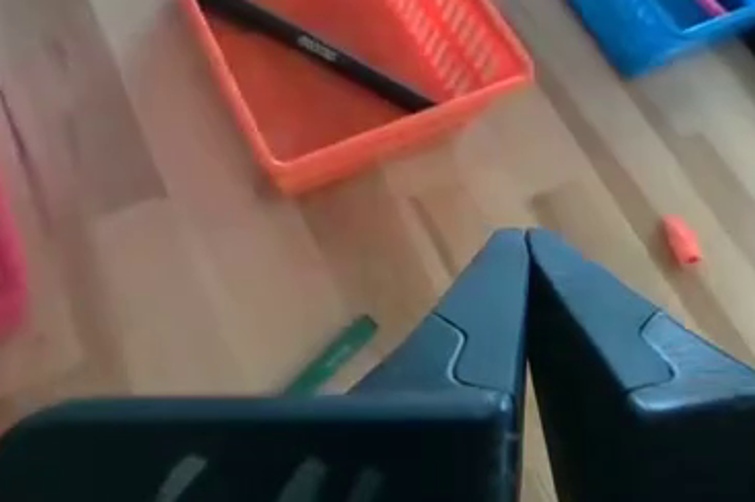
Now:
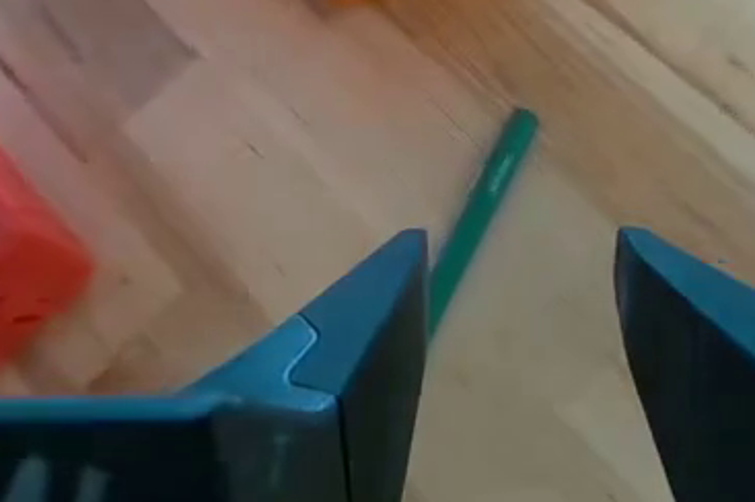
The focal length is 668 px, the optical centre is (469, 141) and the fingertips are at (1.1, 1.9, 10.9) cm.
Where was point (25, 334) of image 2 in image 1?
out of view
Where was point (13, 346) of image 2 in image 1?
out of view
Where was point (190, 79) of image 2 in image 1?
[150, 208]
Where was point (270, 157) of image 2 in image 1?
[184, 285]
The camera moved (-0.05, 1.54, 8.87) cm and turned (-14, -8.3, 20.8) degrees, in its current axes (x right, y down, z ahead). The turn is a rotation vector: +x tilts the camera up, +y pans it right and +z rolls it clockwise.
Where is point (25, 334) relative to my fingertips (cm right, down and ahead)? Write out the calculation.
Same point in image 1: out of view, so can't triangulate
Estimated depth: about 15.9 cm
Right of the camera = (x - centre x) * depth / focal length = (25 - 469) * 15.9 / 668 = -10.6 cm
Down from the camera = (y - centre y) * depth / focal length = (334 - 141) * 15.9 / 668 = 4.6 cm
From the fingertips = (right, down, depth) - fingertips = (-10.6, 4.6, 15.9) - (1.1, 1.9, 10.9) = (-11.7, 2.7, 5.0) cm
Is that point where the fingertips would close? no
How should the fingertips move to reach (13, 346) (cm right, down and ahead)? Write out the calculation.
Same point in image 1: out of view, so can't triangulate
Estimated depth: about 15.9 cm
Right of the camera = (x - centre x) * depth / focal length = (13 - 469) * 15.9 / 668 = -10.9 cm
Down from the camera = (y - centre y) * depth / focal length = (346 - 141) * 15.9 / 668 = 4.9 cm
From the fingertips = (right, down, depth) - fingertips = (-10.9, 4.9, 15.9) - (1.1, 1.9, 10.9) = (-12.0, 3.0, 5.0) cm
Is that point where the fingertips would close? no
